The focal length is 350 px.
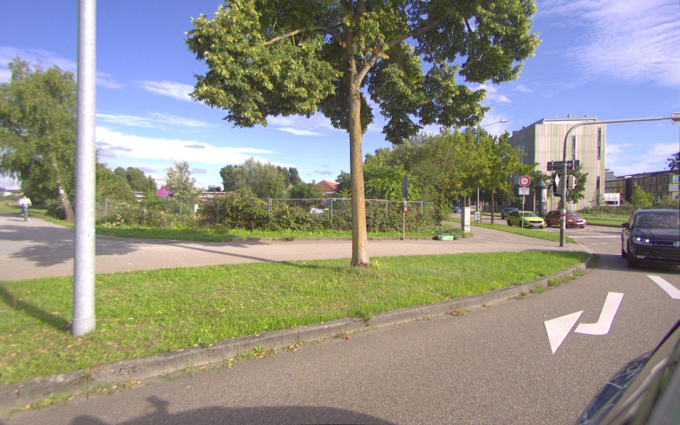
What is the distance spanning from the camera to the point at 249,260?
9011mm

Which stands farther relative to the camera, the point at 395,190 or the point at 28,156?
the point at 28,156

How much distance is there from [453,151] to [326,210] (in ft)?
41.5

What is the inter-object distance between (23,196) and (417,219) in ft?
89.0

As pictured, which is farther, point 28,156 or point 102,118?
point 28,156

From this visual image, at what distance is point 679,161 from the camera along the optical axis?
40865 millimetres

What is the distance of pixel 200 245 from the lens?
11373mm

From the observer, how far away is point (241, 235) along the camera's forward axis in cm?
1456

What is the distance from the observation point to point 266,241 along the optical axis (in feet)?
43.4

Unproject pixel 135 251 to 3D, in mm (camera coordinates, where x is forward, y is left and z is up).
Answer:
(9838, 5603, -1165)

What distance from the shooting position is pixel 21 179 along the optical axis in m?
29.0

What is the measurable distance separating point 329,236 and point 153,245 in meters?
6.86

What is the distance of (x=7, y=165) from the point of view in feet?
82.9

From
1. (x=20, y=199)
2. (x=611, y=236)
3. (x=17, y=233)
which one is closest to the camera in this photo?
(x=17, y=233)

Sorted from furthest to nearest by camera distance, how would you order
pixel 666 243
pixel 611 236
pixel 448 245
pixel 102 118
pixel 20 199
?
pixel 20 199 → pixel 611 236 → pixel 448 245 → pixel 666 243 → pixel 102 118

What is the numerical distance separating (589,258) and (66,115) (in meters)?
31.7

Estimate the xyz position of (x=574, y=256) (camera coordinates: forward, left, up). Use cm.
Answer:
(1054, -716, -139)

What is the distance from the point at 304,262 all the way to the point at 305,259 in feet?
0.89

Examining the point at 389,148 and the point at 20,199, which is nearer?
the point at 20,199

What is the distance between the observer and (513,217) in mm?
32470

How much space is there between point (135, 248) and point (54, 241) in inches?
139

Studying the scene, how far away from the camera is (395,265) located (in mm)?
8619

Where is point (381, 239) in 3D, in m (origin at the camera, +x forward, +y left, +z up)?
(15.30, -2.01, -1.29)
